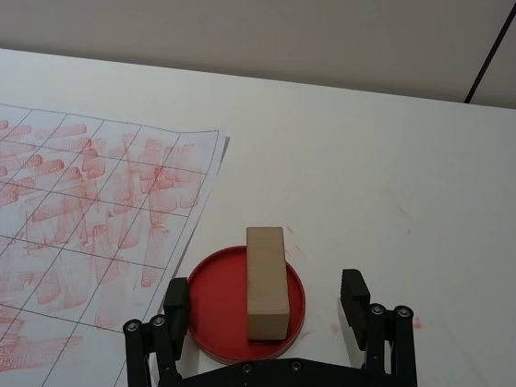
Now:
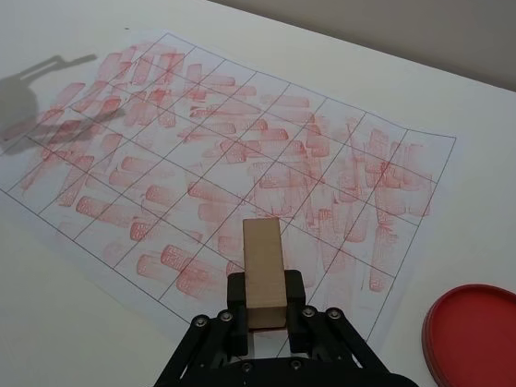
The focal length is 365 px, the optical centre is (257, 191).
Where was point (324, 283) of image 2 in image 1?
[97, 295]
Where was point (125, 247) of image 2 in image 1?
out of view
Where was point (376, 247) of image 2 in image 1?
[149, 246]
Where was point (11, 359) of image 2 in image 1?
out of view
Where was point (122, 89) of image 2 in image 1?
out of view
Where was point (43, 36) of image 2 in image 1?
out of view
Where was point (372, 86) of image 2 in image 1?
[147, 101]
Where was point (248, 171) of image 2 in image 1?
[20, 208]
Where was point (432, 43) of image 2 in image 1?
[202, 55]
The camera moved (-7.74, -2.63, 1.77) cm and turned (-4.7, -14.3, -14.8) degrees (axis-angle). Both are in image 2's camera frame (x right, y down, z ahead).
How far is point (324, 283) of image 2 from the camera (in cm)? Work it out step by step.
In image 1: (97, 295)
Lens distortion: small
With the camera's turn undone = (97, 295) rotated by (4.7, 14.3, 14.8) degrees = (182, 228)
Shift in x = 182 - 324 = -142 px
Pixels from centre = 182 - 257 = -75 px
Depth = (focal length * move right - pixels from centre * move ahead) / shift = (365 * (-7.74) - (-75) * 1.77) / (-142) = (-2825.1 - (-132.75)) / (-142) = -2692.35 / (-142) = 19.0 cm
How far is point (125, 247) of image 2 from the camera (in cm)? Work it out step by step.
In image 1: out of view, so can't triangulate
Depth ~ 20.6 cm
